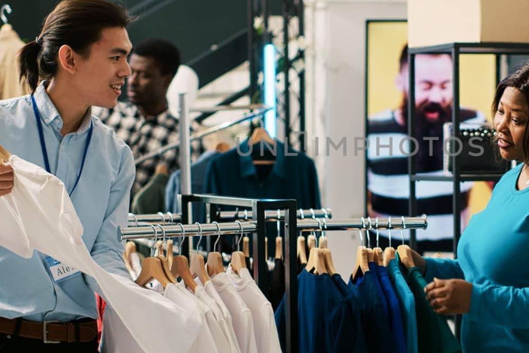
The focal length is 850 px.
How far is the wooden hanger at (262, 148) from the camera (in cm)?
433.2
